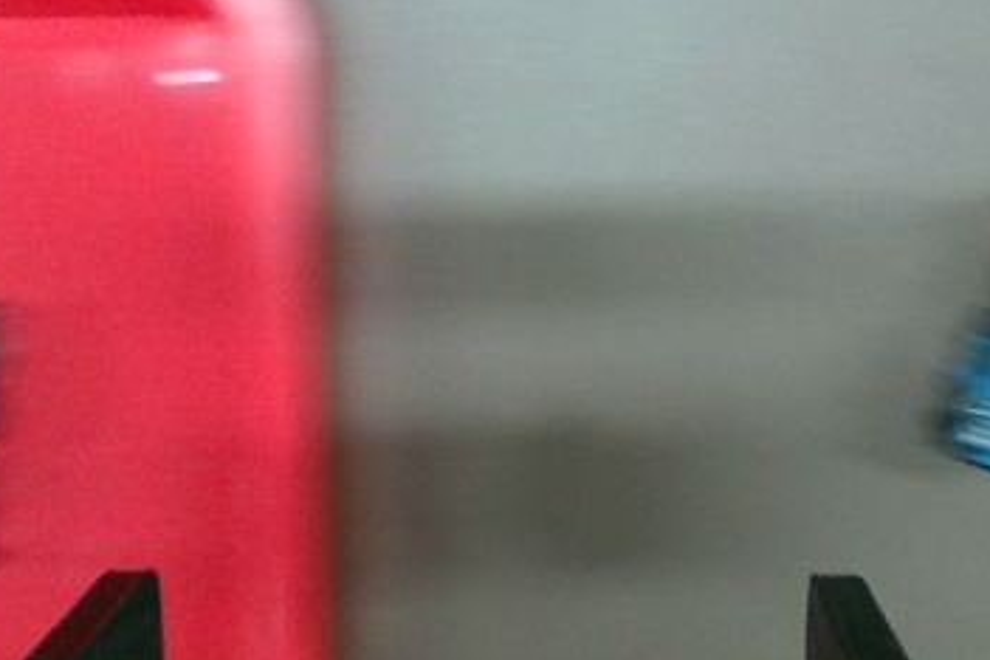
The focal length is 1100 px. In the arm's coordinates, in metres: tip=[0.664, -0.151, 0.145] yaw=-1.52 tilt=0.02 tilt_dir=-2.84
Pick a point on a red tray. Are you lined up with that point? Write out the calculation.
Red tray: at (35, 117)
Going straight down, the gripper lands at: (518, 344)
Error right in the picture ~ -0.135 m
Error up in the picture ~ 0.068 m
Picture right, in the arm's axes = (cos(yaw), sin(yaw)) = (cos(-1.52), sin(-1.52)) = (0.051, -0.999)
Picture up, in the arm's axes = (-sin(yaw), cos(yaw)) = (0.999, 0.051)
Move = error right * picture right + error up * picture up = -0.135 * (0.051, -0.999) + 0.068 * (0.999, 0.051) = (0.061, 0.138) m
New position = tip + move = (0.664, -0.151) + (0.061, 0.138) = (0.725, -0.013) m
Length of the move = sqrt(0.061**2 + 0.138**2) = 0.151 m
Lined up (within 0.02 m)? 0.151 >= 0.02, so no
